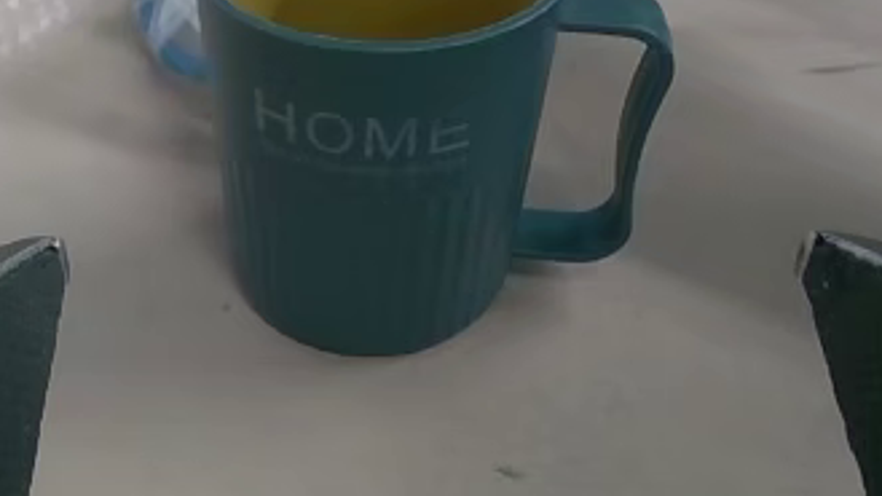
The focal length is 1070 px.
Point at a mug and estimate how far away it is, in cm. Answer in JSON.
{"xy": [384, 1], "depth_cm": 26.6}
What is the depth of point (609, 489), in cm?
22.7
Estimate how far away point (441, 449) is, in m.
0.236
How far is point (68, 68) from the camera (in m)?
0.351
